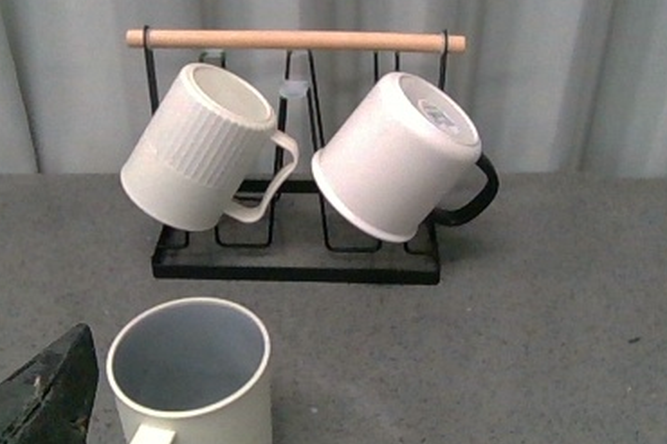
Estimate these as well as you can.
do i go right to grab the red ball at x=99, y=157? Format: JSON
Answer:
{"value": null}
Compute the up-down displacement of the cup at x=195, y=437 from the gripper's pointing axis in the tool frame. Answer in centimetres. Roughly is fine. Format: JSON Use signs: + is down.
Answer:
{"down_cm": 20}
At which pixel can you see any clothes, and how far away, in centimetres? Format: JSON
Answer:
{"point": null, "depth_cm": null}
